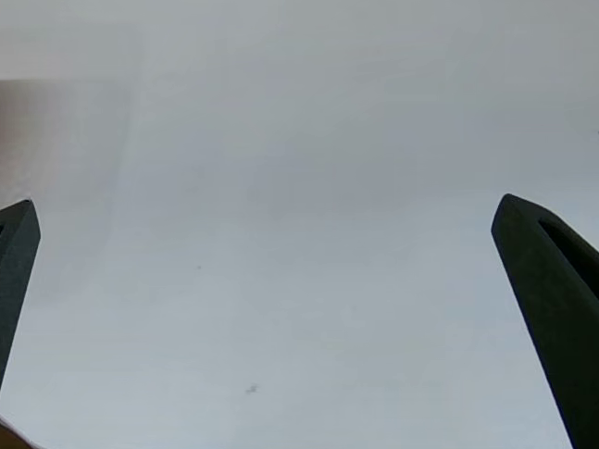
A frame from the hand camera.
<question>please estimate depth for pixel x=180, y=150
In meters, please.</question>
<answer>That's 0.394 meters.</answer>
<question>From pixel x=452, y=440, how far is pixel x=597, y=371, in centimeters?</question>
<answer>Around 21.6 centimeters, point to point.</answer>
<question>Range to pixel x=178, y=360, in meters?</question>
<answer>Roughly 0.306 meters.</answer>
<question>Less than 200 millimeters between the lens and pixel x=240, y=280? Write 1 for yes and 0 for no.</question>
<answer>0</answer>
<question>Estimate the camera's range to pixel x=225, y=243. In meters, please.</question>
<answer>Maybe 0.354 meters.</answer>
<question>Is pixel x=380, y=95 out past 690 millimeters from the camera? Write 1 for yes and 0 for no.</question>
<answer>0</answer>
